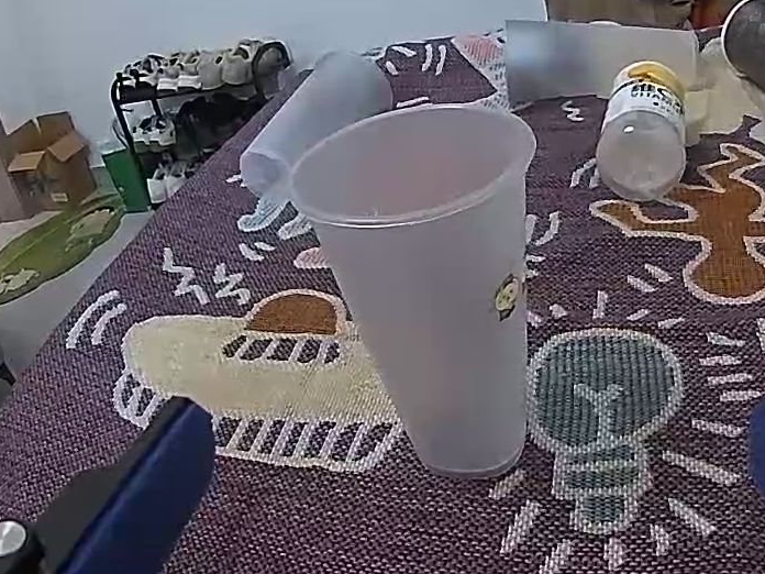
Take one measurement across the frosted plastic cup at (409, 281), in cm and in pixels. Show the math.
Actual span ~ 13.7 cm
Opposite edges: (404, 429), (415, 108)
Span in pixels = sqrt((415 - 404)**2 + (429 - 108)**2) = 321 px
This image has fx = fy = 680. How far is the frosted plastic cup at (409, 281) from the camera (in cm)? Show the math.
Depth = focal length * actual span / span in pixels = 680 * 13.7 / 321 = 29.0 cm
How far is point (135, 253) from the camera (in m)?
0.480
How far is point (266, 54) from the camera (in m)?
2.031
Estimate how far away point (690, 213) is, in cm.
45.3
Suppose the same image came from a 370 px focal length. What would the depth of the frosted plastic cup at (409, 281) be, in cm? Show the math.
Depth = focal length * actual span / span in pixels = 370 * 13.7 / 321 = 15.8 cm
